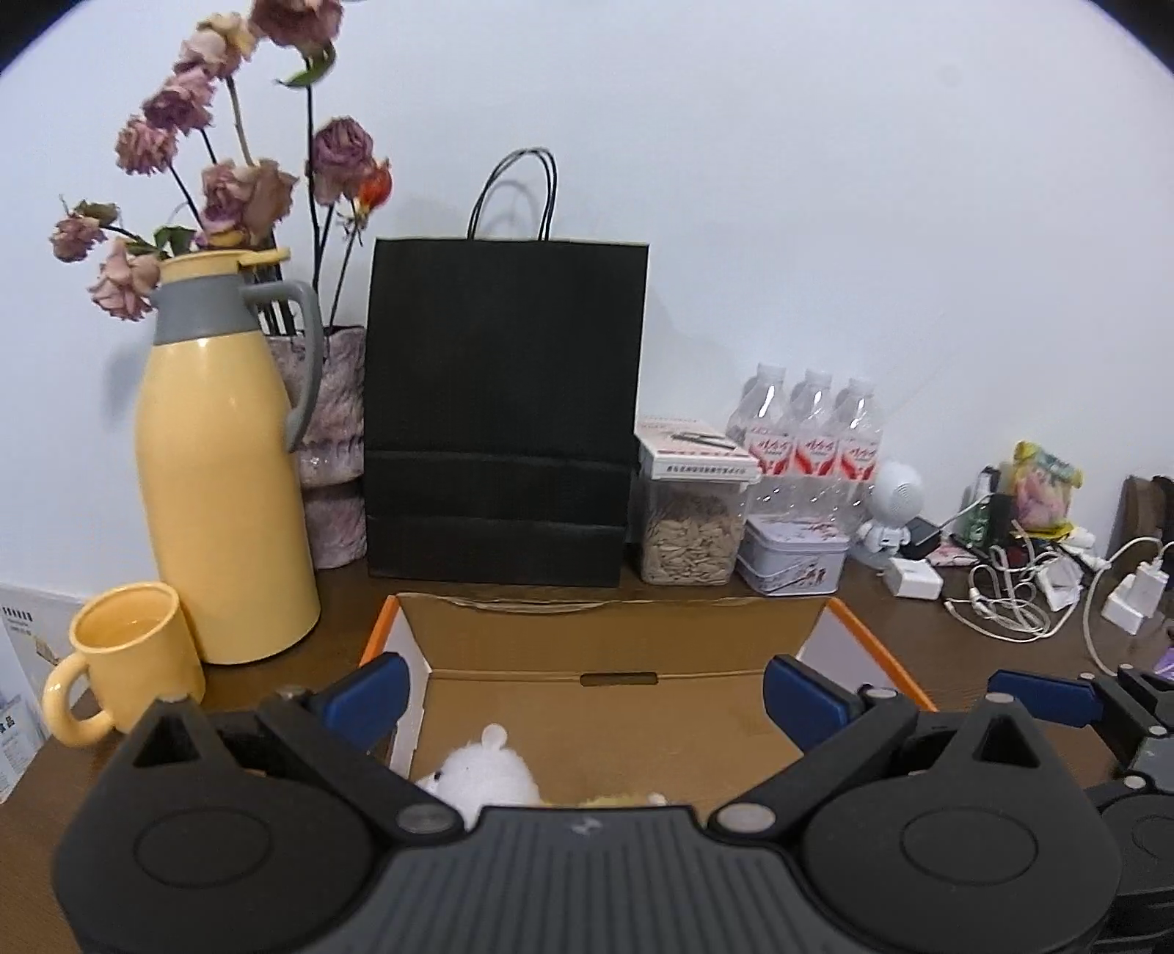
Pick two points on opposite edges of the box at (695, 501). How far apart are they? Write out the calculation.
Physical span ~ 10.6 cm
Edge pixels: (640, 501), (746, 501)
Apparent span = 746 - 640 = 106 px
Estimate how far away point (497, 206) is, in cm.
50.4
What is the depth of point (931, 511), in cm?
68.8
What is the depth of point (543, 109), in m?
0.461
